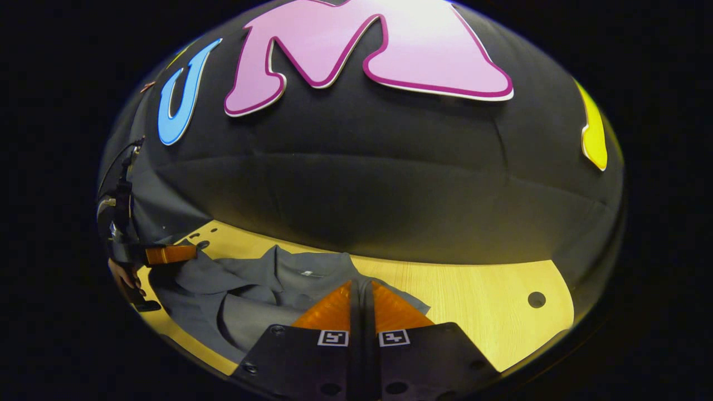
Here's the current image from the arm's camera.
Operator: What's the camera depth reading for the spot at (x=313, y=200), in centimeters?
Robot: 26.1
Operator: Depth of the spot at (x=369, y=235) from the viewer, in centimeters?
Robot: 29.1
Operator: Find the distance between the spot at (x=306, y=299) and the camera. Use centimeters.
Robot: 24.1
